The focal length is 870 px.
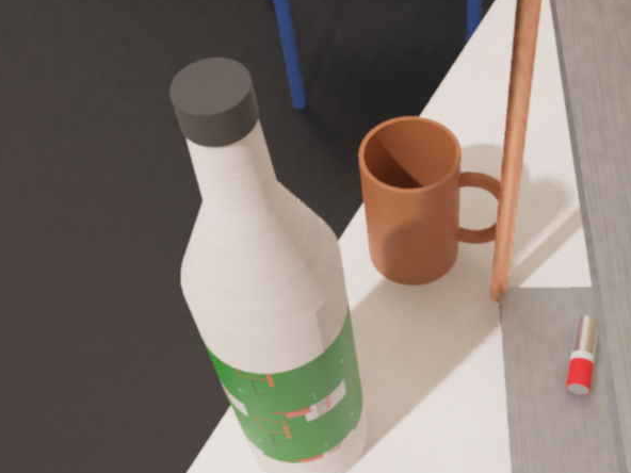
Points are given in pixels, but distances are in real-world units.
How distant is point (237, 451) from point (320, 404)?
12.4 cm

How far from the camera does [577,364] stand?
538mm

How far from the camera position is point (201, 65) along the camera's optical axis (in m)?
0.326

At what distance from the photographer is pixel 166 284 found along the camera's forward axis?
160.9 cm

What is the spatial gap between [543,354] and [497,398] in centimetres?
4.2

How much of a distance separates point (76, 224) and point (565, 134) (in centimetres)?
123.4

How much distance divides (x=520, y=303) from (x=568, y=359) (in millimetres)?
51

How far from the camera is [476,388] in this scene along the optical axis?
0.562 metres

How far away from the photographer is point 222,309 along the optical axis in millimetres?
385

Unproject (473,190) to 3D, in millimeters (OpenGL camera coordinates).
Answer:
(120, 35, -660)

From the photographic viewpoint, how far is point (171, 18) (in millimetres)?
2069

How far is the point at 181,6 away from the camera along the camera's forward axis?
2091mm

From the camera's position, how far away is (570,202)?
0.642 metres

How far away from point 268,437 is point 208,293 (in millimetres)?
129

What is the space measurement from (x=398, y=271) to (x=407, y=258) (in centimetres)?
1.9

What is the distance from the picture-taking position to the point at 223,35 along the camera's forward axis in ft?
6.600

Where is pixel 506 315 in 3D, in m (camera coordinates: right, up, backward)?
(0.128, -0.053, -0.580)

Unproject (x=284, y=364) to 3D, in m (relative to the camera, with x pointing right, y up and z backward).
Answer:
(-0.015, -0.060, -0.411)
